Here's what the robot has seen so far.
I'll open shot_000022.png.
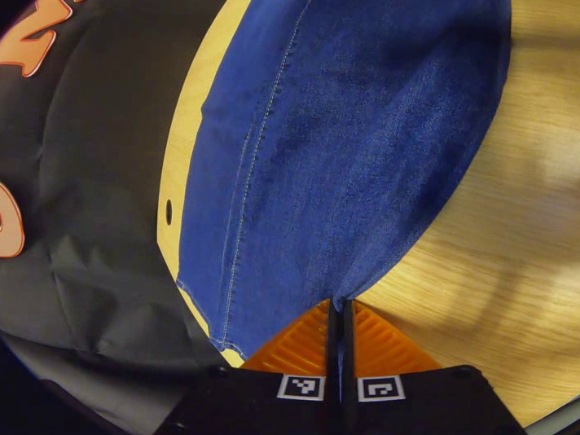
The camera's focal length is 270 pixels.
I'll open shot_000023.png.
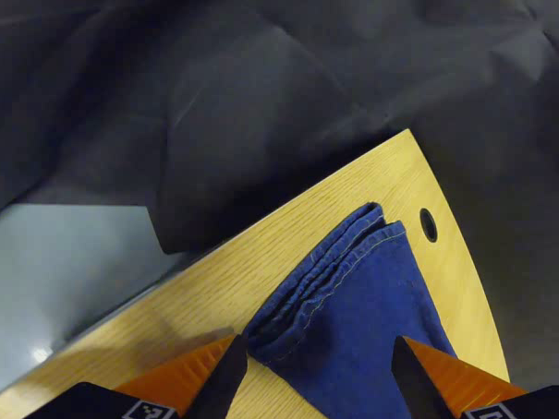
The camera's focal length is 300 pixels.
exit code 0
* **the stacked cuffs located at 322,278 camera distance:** 22.2 cm.
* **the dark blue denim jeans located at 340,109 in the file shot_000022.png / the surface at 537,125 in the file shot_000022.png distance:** 11.1 cm.
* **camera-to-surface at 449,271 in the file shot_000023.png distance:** 41.1 cm.
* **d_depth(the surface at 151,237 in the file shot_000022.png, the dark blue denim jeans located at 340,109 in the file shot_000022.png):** 60.6 cm.
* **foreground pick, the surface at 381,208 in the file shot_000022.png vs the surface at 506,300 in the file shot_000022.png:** The surface at 506,300 in the file shot_000022.png.
